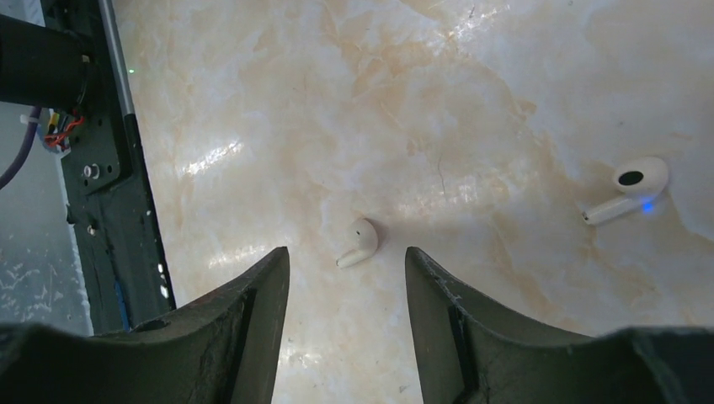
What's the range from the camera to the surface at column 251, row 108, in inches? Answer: 9.0in.
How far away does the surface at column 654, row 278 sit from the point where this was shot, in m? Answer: 0.135m.
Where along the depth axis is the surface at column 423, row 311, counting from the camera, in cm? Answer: 11.1cm.
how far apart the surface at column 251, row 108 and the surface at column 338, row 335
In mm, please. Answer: 148mm.
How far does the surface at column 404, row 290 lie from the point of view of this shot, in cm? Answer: 18.5cm.
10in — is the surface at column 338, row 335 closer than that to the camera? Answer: Yes.
